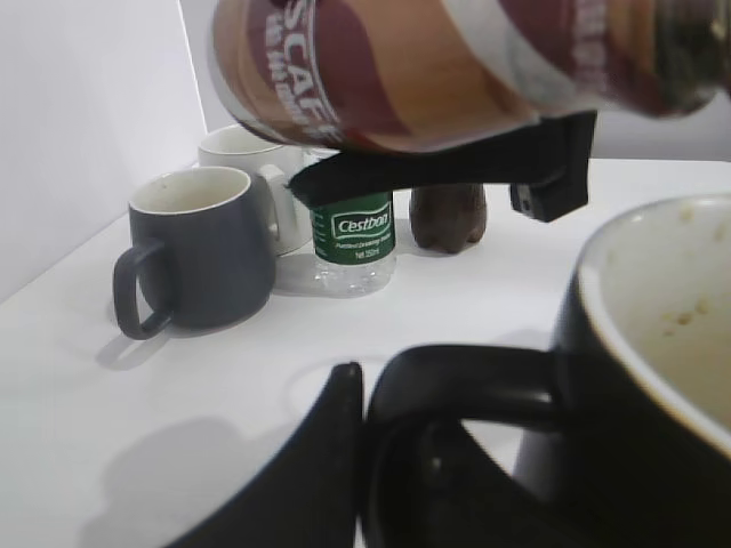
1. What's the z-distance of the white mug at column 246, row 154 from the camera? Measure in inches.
16.1in
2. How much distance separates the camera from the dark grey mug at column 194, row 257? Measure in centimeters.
34.1cm
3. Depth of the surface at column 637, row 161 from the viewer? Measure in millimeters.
578mm
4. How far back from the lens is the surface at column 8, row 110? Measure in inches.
16.3in
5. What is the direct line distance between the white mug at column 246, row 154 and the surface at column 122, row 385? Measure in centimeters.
17.7cm
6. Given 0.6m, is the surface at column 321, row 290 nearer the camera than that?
yep
